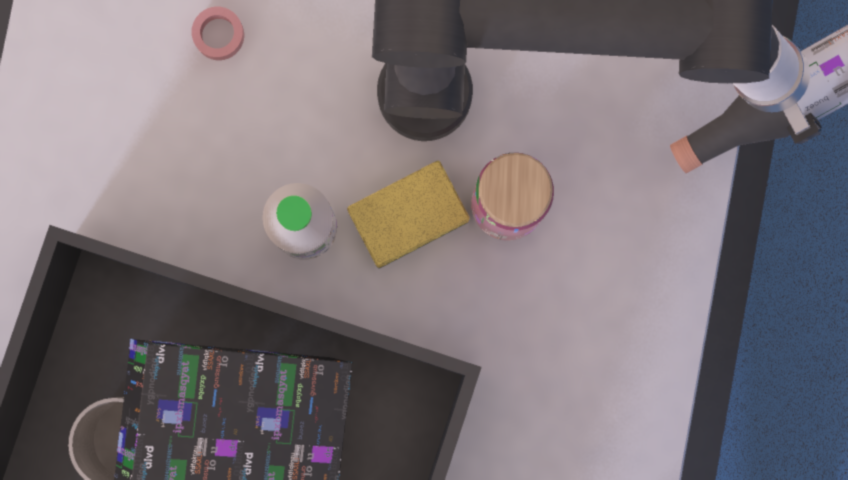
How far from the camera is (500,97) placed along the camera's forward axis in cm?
173.6

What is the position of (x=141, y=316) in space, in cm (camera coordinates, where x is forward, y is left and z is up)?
(171.7, 26.6, -7.2)

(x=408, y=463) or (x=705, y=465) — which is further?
(x=705, y=465)

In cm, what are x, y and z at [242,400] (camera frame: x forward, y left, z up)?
(157.3, 15.6, -13.8)

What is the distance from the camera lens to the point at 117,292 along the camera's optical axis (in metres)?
1.718

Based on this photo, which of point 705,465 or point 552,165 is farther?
point 705,465

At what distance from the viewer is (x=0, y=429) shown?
162.4cm

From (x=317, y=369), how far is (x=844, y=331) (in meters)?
0.620

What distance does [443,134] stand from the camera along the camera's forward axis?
1.706 metres

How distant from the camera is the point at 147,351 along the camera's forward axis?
5.038 ft

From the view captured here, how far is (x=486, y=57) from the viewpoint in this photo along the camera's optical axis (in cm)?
173.9

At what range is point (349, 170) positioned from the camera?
173.0cm

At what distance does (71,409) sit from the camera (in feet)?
5.611

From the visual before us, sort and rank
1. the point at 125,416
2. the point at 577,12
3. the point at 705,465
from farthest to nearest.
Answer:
1. the point at 705,465
2. the point at 125,416
3. the point at 577,12

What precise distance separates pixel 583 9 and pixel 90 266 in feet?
2.007

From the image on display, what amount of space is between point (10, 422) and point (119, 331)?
133mm

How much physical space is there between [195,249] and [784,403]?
79.2 cm
